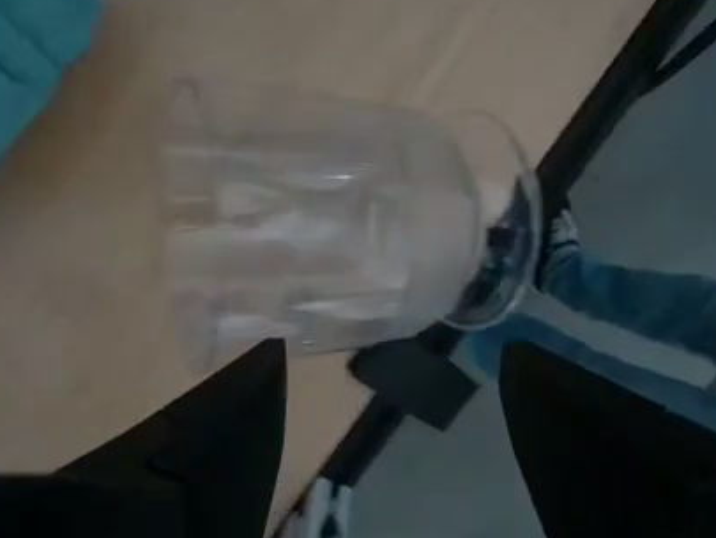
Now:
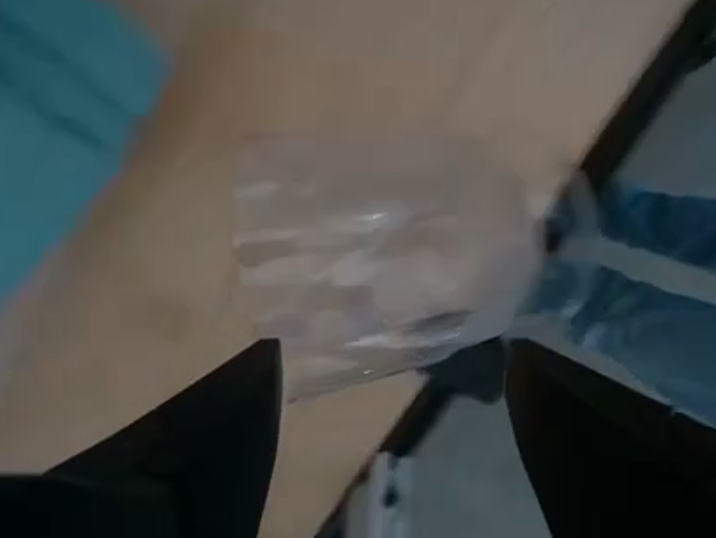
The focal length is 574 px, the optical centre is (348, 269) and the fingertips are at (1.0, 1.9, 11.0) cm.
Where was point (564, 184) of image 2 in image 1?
[519, 180]
